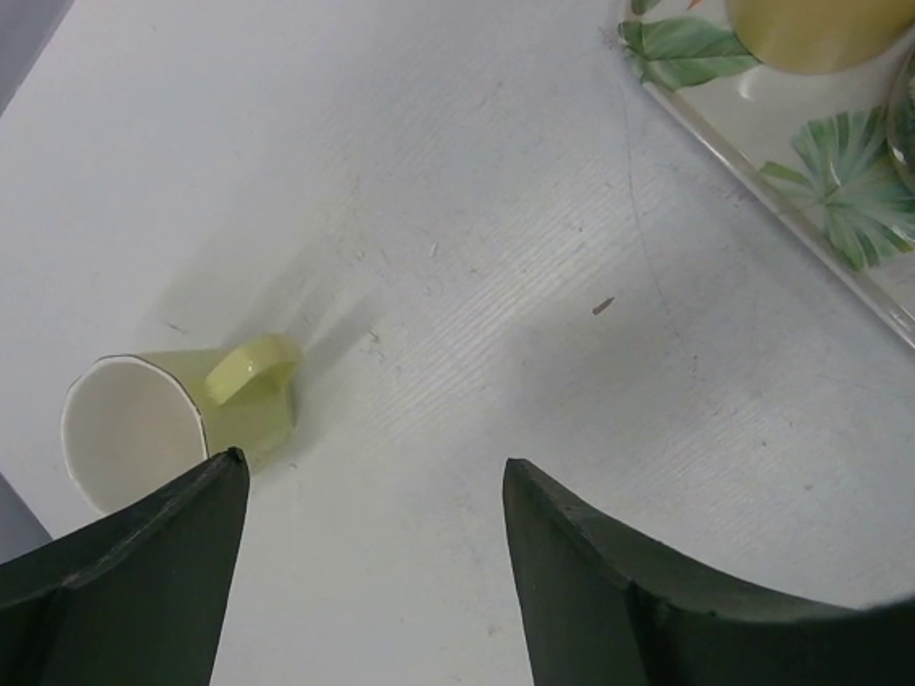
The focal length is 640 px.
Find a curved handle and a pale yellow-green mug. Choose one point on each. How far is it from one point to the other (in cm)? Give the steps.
Curved handle: at (260, 365), depth ≈ 28.1 cm
Pale yellow-green mug: at (145, 417), depth ≈ 31.0 cm
Offset in the image plane ≈ 6.7 cm
Depth offset = 31.0 − 28.1 = 2.9 cm
Distance = √(offset in the image plane² + depth offset²) = √(6.7² + 2.9²) = 7.3 cm
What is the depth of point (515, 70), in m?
0.318
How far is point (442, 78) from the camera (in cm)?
33.0
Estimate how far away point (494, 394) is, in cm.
34.9
